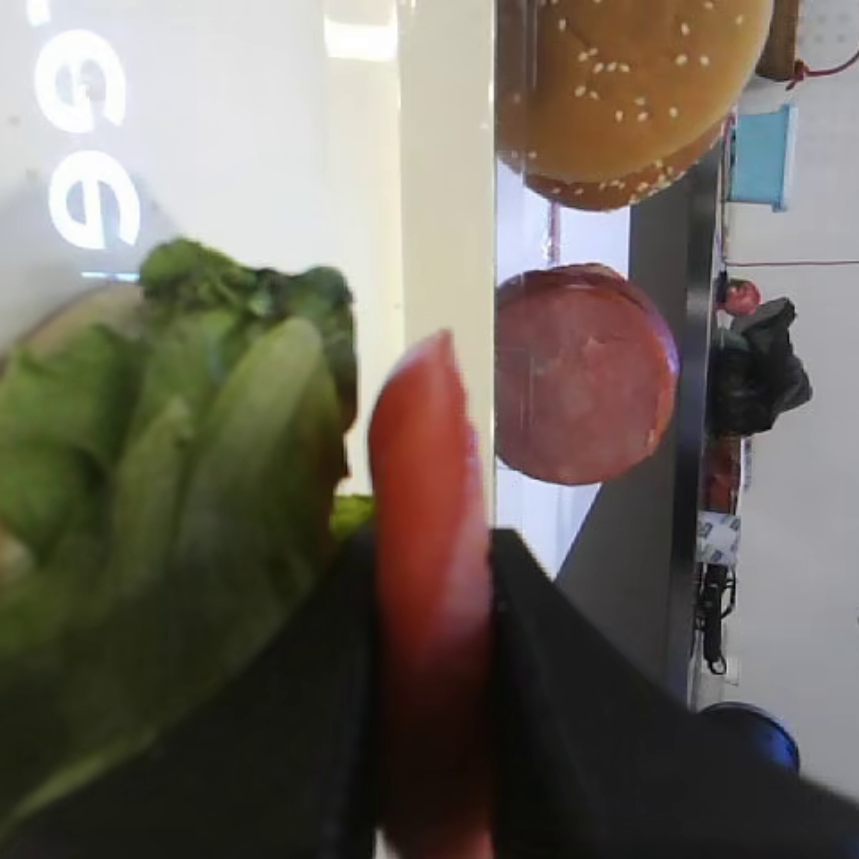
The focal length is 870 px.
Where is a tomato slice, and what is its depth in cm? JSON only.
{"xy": [435, 589], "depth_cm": 9.4}
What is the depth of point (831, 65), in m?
1.68
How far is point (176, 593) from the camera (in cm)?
11.1
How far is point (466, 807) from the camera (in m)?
0.10
